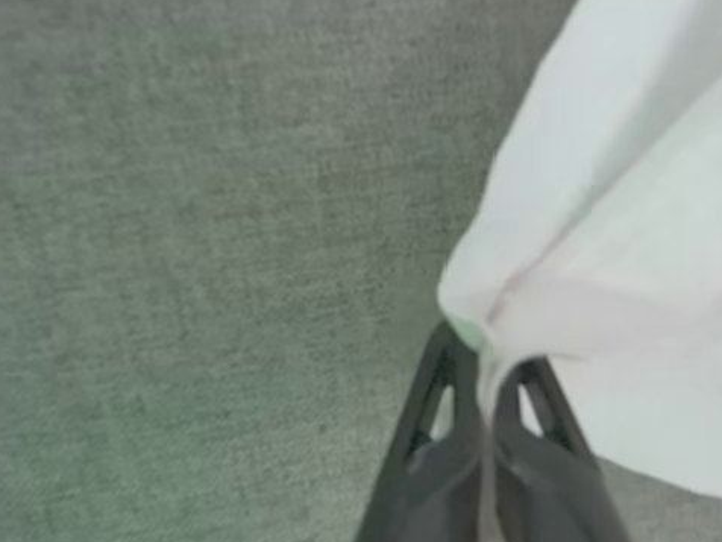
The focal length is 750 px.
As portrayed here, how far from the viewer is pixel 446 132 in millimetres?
130

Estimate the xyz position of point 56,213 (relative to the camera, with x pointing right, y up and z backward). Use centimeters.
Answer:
(-4.9, 1.0, -13.2)

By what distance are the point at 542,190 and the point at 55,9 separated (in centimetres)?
8.3

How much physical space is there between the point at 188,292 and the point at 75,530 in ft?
0.16

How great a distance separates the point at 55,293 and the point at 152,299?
0.050 ft

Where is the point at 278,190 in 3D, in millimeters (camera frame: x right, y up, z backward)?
(-14, 14, -132)

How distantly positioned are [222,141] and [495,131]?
46 millimetres

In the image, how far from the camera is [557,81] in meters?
0.13

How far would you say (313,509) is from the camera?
0.15m

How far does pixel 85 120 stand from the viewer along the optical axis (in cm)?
12.9

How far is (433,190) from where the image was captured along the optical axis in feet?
0.43

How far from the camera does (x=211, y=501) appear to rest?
0.473 feet

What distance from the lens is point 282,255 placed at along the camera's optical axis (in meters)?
0.13

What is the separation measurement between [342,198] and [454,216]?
0.02 meters

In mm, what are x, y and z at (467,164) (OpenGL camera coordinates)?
(19, 19, -131)

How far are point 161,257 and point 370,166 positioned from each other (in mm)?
38

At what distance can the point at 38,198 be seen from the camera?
131mm

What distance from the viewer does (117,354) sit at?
5.39 inches
